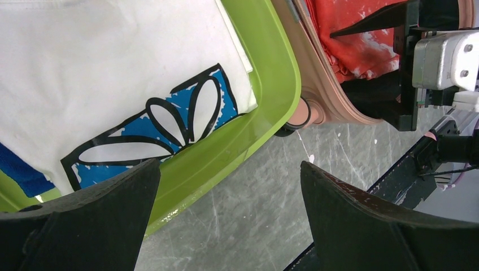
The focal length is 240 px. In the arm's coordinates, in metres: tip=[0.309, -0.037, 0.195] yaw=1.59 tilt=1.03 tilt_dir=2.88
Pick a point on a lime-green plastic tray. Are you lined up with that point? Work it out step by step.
Lime-green plastic tray: pixel (194, 171)
Spot straight below the gripper: (175, 160)
Error right in the picture ≈ 0.019 m
Error up in the picture ≈ -0.013 m
Picture right, in the arm's axes = (cos(yaw), sin(yaw)) = (cos(1.59), sin(1.59)) = (-0.019, 1.000)
Picture up, in the arm's axes = (-sin(yaw), cos(yaw)) = (-1.000, -0.019)
Move = error right × picture right + error up × picture up = 0.019 × (-0.019, 1.000) + (-0.013) × (-1.000, -0.019) = (0.013, 0.019) m
Target = tip + move = (0.309, -0.037) + (0.013, 0.019) = (0.322, -0.018) m
Length of the move = √(0.013² + 0.019²) = 0.023 m
Lined up (within 0.02 m)? 0.023 ≥ 0.02, so no
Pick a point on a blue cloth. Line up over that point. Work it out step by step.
Blue cloth: pixel (32, 182)
Spot straight below the gripper: (175, 160)
Error right in the picture ≈ -0.137 m
Error up in the picture ≈ -0.022 m
Picture right, in the arm's axes = (cos(yaw), sin(yaw)) = (cos(1.59), sin(1.59)) = (-0.019, 1.000)
Picture up, in the arm's axes = (-sin(yaw), cos(yaw)) = (-1.000, -0.019)
Move = error right × picture right + error up × picture up = -0.137 × (-0.019, 1.000) + (-0.022) × (-1.000, -0.019) = (0.025, -0.137) m
Target = tip + move = (0.309, -0.037) + (0.025, -0.137) = (0.334, -0.174) m
Length of the move = √(0.025² + (-0.137)²) = 0.139 m
Already lined up (within 0.02 m)? 0.139 ≥ 0.02, so no
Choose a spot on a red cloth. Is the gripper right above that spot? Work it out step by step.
Red cloth: pixel (363, 57)
Spot straight below the gripper: (175, 160)
Error right in the picture ≈ 0.241 m
Error up in the picture ≈ 0.146 m
Picture right, in the arm's axes = (cos(yaw), sin(yaw)) = (cos(1.59), sin(1.59)) = (-0.019, 1.000)
Picture up, in the arm's axes = (-sin(yaw), cos(yaw)) = (-1.000, -0.019)
Move = error right × picture right + error up × picture up = 0.241 × (-0.019, 1.000) + 0.146 × (-1.000, -0.019) = (-0.151, 0.238) m
Target = tip + move = (0.309, -0.037) + (-0.151, 0.238) = (0.158, 0.201) m
Length of the move = √((-0.151)² + 0.238²) = 0.282 m
Lined up (within 0.02 m)? 0.282 ≥ 0.02, so no
